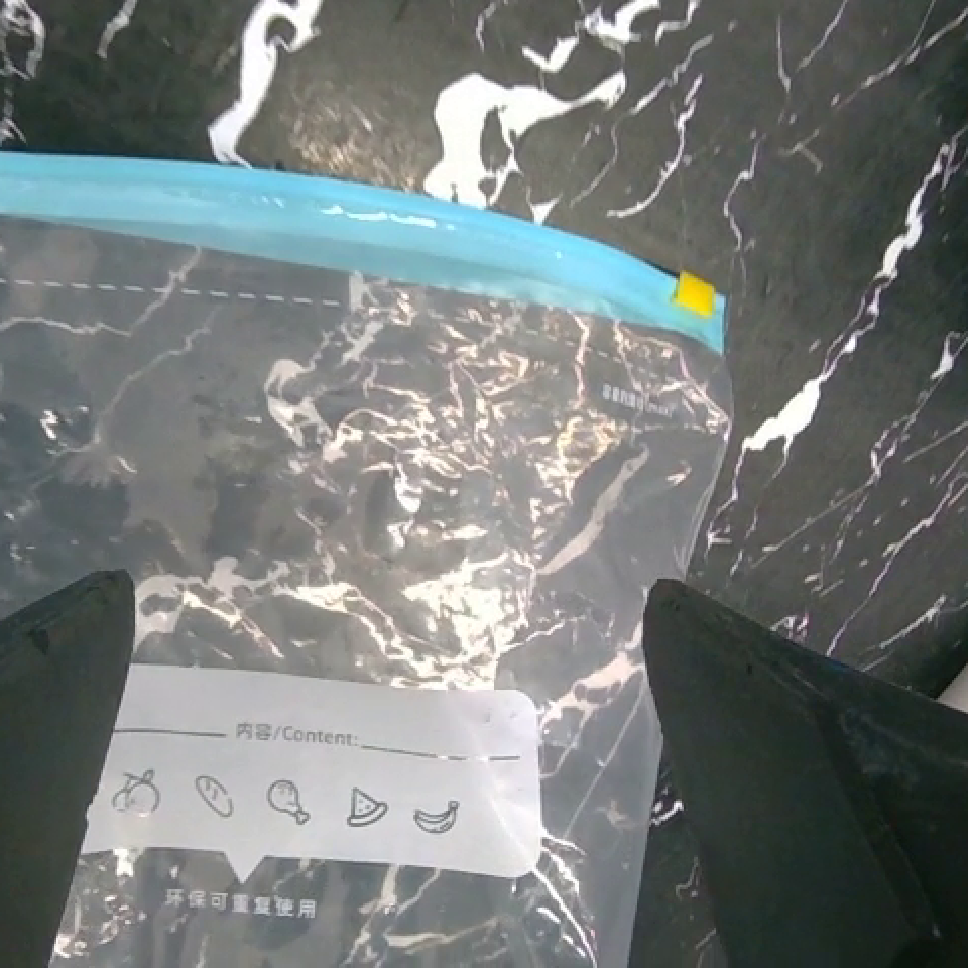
how much do we shift the wrist sideways to center the fingers on the white label
Answer:
left 3.8 centimeters
How distant is the blue strip from the gripper fingertips?
Answer:
10.7 centimeters
How far is the white label from me, looking through this camera?
Answer:
26.7 centimeters
